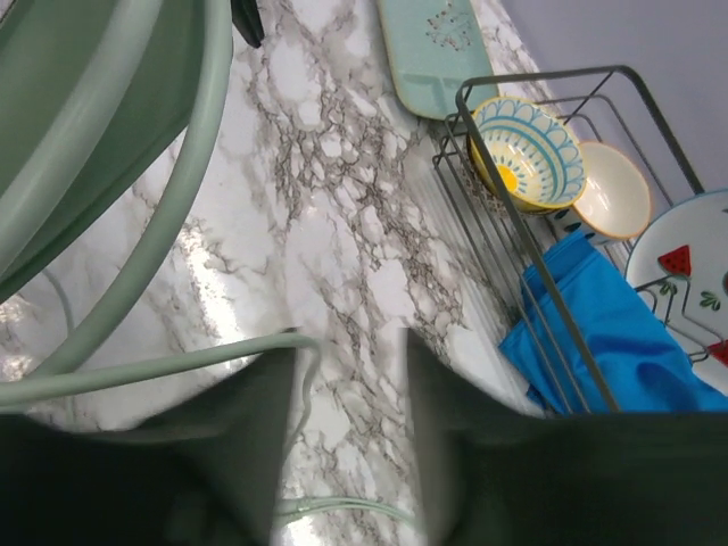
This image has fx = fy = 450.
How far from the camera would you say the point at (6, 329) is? about 31.4 cm
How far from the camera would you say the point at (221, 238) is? about 38.7 cm
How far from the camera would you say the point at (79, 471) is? about 4.0 cm
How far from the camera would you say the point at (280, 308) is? about 38.3 cm
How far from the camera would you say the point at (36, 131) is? about 8.6 cm
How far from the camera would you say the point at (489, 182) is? about 38.5 cm
